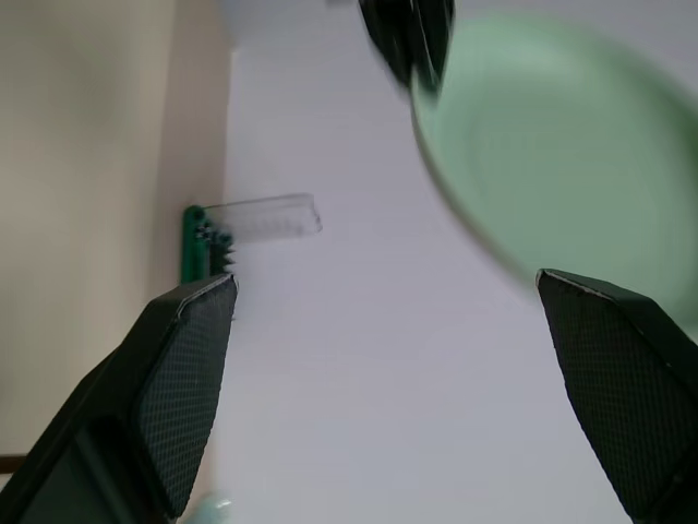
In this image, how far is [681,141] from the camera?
207 mm

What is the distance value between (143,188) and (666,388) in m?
0.46

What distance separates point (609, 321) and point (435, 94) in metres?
0.14

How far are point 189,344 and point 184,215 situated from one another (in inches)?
19.35

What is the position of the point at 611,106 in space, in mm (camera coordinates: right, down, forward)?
(136, -78, 215)

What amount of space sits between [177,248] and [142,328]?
47.0cm

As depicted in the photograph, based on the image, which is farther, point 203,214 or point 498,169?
point 203,214

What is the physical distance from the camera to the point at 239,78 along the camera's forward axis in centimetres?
74.8

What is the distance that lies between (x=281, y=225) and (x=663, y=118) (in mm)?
506

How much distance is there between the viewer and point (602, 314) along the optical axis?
0.248 feet

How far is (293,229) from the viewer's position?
65.2cm

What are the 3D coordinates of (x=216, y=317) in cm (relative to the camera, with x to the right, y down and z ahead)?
(-2.6, 1.1, 8.8)

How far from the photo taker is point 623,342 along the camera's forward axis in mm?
70

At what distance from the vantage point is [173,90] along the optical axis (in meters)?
0.52

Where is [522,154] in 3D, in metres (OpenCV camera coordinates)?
(0.084, -0.050, 0.200)

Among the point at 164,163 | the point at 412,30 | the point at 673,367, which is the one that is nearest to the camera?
the point at 673,367

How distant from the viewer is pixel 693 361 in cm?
6.2

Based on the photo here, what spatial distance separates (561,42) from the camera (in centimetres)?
22.0

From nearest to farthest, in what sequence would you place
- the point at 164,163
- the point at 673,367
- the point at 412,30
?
the point at 673,367
the point at 412,30
the point at 164,163

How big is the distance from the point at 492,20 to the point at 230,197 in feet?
1.72

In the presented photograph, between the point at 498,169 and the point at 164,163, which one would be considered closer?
the point at 498,169

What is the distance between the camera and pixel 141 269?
42.1cm

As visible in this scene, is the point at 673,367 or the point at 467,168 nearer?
the point at 673,367
